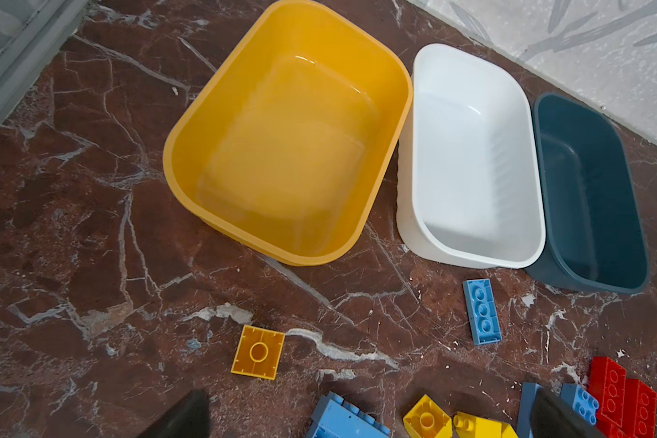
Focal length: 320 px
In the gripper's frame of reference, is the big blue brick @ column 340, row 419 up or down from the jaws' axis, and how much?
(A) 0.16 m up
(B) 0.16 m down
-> B
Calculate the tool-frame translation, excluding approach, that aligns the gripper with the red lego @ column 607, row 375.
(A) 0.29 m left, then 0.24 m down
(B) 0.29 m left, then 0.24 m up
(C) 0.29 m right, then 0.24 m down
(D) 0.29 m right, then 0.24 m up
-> C
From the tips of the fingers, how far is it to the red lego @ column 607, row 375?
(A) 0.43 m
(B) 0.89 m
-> A
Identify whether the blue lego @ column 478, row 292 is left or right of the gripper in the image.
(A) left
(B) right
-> B
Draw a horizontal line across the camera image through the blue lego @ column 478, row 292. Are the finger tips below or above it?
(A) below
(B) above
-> A
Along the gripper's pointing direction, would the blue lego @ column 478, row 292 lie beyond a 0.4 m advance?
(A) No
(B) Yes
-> A
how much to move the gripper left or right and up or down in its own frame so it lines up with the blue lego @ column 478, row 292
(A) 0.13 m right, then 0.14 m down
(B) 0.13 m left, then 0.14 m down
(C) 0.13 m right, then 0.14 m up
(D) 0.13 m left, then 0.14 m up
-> A
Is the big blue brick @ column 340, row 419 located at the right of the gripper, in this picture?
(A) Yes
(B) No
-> B
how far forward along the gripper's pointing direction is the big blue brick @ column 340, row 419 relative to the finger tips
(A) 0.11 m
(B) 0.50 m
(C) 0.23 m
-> A
